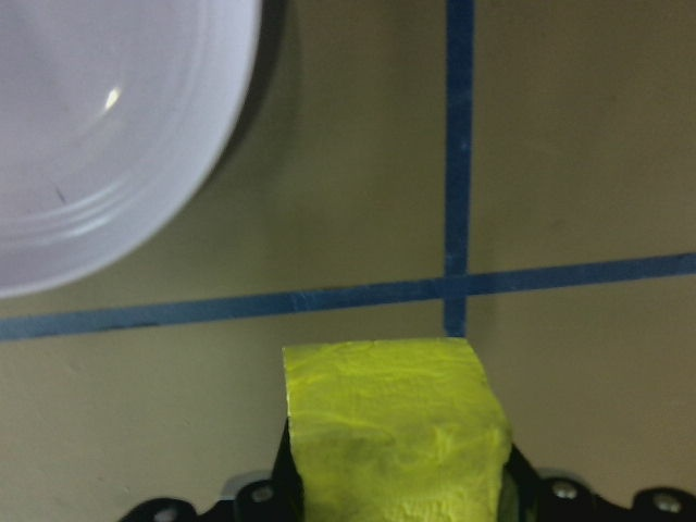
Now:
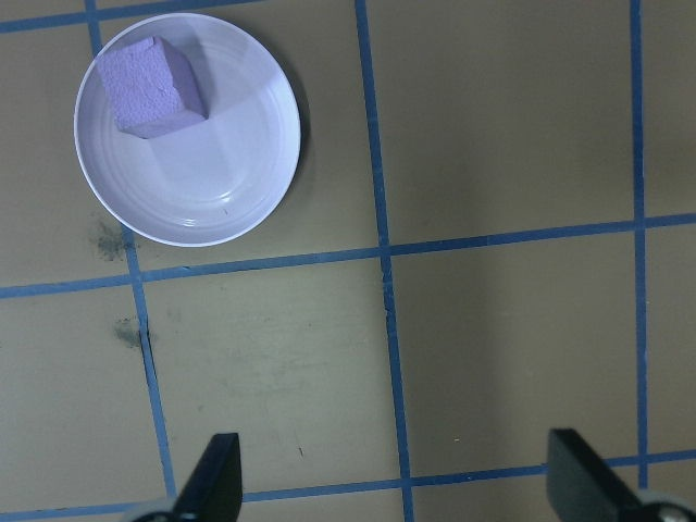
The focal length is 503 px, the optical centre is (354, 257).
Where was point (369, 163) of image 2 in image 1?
[438, 74]
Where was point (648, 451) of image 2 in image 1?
out of view
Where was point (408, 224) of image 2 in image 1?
[515, 228]
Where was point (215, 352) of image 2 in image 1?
[76, 490]
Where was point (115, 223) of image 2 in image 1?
out of view
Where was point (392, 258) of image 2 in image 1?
[469, 301]
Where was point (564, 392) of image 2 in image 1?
out of view
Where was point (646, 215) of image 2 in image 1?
out of view
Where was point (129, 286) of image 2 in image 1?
out of view
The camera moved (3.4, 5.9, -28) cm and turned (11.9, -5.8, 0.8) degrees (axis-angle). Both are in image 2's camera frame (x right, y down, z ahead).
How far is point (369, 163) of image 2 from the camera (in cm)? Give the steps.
Match in image 1: (438, 74)
Lens distortion: small
With the camera's turn undone = (438, 74) rotated by (-11.9, 5.8, -0.8) degrees = (484, 182)
Disparity in x = 484 - 369 = 115 px
Pixels from centre = 484 - 354 = 130 px
Depth = (focal length · move right - pixels from centre · move ahead) / disparity = (503 · 3.4 - 130 · (-28)) / 115 = (1710.2 - (-3640)) / 115 = 5350.2 / 115 = 46.5 cm
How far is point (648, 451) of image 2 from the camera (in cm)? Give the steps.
Match in image 1: out of view, so can't triangulate
Depth by eye ≈ 50.0 cm
